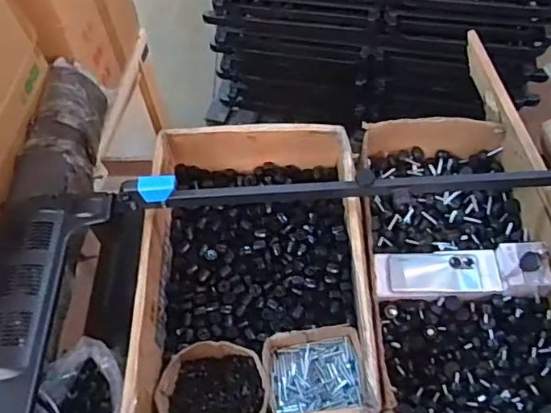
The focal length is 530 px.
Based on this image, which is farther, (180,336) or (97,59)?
(97,59)

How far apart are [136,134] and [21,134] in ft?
1.694

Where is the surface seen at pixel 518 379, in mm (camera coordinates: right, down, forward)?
(403, 287, 843)

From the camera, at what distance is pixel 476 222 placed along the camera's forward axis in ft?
3.294

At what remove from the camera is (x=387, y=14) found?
1.524 metres

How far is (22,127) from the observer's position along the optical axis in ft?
3.250

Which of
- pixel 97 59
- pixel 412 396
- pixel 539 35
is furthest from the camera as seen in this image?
pixel 539 35

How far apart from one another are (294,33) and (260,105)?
361 mm

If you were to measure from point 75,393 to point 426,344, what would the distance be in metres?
0.554

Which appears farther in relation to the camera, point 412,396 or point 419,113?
point 419,113

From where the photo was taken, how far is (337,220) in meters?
0.999

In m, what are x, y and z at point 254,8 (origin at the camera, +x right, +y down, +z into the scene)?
(-0.060, -0.621, 1.681)

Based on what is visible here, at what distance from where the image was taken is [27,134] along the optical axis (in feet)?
3.282

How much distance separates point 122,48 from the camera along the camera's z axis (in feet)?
4.384

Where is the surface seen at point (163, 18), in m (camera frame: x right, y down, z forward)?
(-0.514, -0.882, 2.569)

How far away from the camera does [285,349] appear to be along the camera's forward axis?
2.952ft

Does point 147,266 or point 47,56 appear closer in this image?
point 147,266

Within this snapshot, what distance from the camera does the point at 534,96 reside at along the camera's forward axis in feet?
5.586

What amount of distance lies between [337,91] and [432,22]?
1.551 ft

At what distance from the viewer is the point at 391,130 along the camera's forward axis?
42.04 inches

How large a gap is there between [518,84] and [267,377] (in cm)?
142.7

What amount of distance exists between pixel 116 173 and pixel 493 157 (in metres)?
0.839

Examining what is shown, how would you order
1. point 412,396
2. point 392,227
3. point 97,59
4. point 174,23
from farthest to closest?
point 174,23 → point 97,59 → point 392,227 → point 412,396
